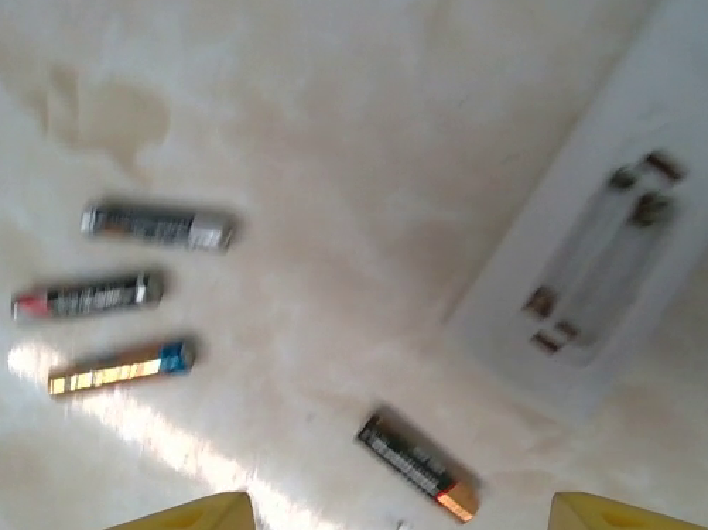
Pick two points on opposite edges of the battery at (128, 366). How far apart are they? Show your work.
True span ≈ 4.9 cm
Edge pixels: (48, 382), (194, 354)
Span in the image = sqrt((194 - 48)^2 + (382 - 354)^2) = 149 px
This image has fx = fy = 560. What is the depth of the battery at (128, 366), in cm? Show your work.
Depth = focal length * true span / span in the image = 560 * 4.9 / 149 = 18.4 cm
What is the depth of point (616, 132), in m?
0.147
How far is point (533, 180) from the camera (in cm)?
16.6
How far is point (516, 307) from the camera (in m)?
0.151
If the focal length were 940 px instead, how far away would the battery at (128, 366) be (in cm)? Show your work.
Depth = focal length * true span / span in the image = 940 * 4.9 / 149 = 30.9 cm
